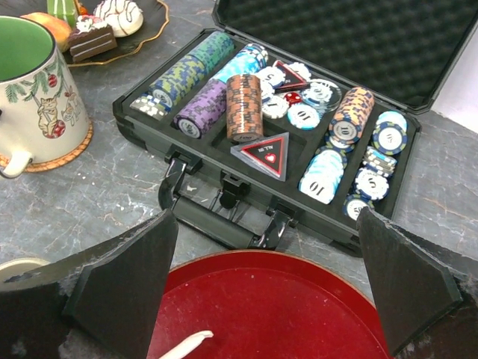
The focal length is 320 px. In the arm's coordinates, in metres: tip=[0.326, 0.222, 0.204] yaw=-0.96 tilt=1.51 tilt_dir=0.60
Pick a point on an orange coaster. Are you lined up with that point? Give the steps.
Orange coaster: at (35, 167)
Going straight down, the gripper lands at: (234, 315)
Error right in the image ≈ -0.228 m
Error up in the image ≈ 0.140 m
Image right, in the arm's axes = (cos(yaw), sin(yaw)) = (cos(-0.96), sin(-0.96)) = (0.574, -0.819)
Image up, in the arm's axes = (-sin(yaw), cos(yaw)) = (0.819, 0.574)
Move = error right × image right + error up × image up = -0.228 × (0.574, -0.819) + 0.140 × (0.819, 0.574) = (-0.016, 0.267) m
Target = tip + move = (0.326, 0.222) + (-0.016, 0.267) = (0.310, 0.489) m
Length of the move = √((-0.016)² + 0.267²) = 0.267 m
Lined up (within 0.02 m)? 0.267 ≥ 0.02, so no
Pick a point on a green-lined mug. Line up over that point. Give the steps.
Green-lined mug: at (17, 99)
Going straight down, the gripper lands at: (234, 315)
Error right in the image ≈ -0.210 m
Error up in the image ≈ 0.150 m
Image right, in the arm's axes = (cos(yaw), sin(yaw)) = (cos(-0.96), sin(-0.96)) = (0.574, -0.819)
Image up, in the arm's axes = (-sin(yaw), cos(yaw)) = (0.819, 0.574)
Move = error right × image right + error up × image up = -0.210 × (0.574, -0.819) + 0.150 × (0.819, 0.574) = (0.002, 0.258) m
Target = tip + move = (0.326, 0.222) + (0.002, 0.258) = (0.328, 0.480) m
Length of the move = √(0.002² + 0.258²) = 0.258 m
Lined up to begin with (within 0.02 m)? 0.258 ≥ 0.02, so no
